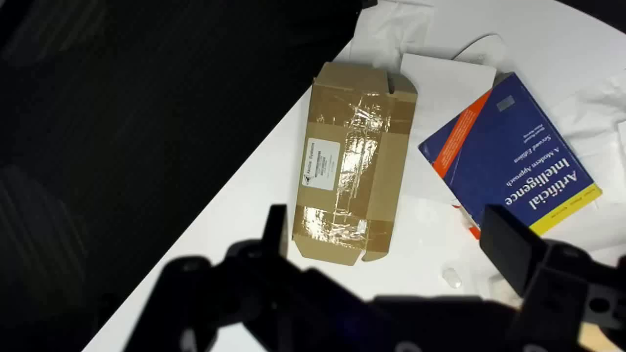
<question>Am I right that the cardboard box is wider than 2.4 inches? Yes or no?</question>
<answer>yes</answer>
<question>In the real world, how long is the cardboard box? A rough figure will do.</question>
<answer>12 inches</answer>
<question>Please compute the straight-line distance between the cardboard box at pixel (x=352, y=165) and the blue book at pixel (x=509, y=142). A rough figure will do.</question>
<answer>10 inches</answer>
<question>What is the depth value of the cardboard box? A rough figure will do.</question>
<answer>21 inches</answer>
